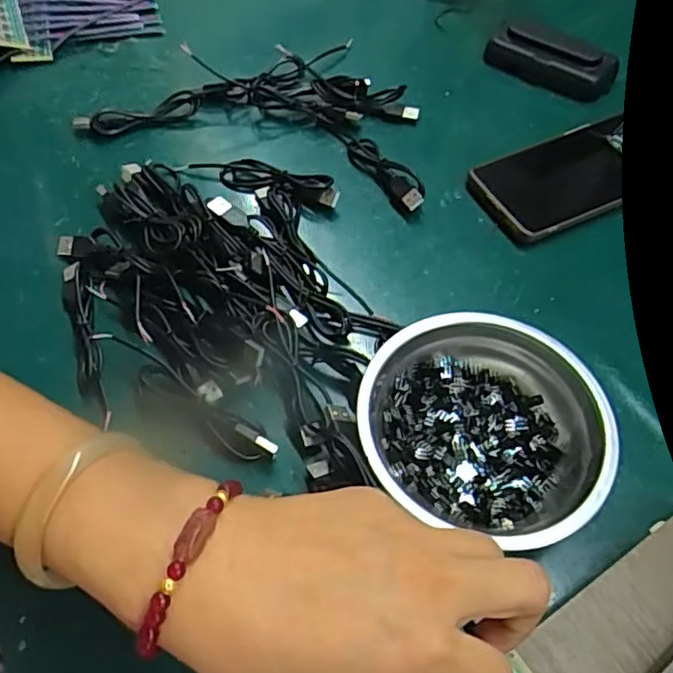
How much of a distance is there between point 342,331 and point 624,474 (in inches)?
7.08

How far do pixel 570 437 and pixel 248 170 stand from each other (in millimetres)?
286

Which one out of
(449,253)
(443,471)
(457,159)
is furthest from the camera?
(457,159)

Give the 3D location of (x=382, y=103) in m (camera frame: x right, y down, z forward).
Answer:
(0.037, -0.186, 0.486)

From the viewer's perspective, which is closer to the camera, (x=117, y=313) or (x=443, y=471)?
(x=443, y=471)

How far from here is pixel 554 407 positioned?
343 millimetres

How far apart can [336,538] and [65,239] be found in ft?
0.965

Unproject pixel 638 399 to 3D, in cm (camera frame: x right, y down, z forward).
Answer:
(17.8, 3.7, 35.9)

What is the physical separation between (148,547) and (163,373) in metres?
0.169

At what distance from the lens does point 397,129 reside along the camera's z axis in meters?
0.485

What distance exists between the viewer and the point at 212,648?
0.190 m

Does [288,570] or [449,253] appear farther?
[449,253]

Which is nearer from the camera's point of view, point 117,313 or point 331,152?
point 117,313

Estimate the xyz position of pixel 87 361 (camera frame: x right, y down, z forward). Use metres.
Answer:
(-0.145, 0.014, 0.353)

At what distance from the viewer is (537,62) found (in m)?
0.506

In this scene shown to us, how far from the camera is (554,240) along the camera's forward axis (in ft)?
1.380

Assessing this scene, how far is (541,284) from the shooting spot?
0.401 metres

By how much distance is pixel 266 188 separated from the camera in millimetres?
441

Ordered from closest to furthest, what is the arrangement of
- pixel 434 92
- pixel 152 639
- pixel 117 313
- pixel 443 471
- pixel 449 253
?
pixel 152 639 → pixel 443 471 → pixel 117 313 → pixel 449 253 → pixel 434 92

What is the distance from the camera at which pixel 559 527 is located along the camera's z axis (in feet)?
0.918

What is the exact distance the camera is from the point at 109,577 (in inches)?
7.66

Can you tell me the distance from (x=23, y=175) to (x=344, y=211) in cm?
24.0

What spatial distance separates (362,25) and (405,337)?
1.081m
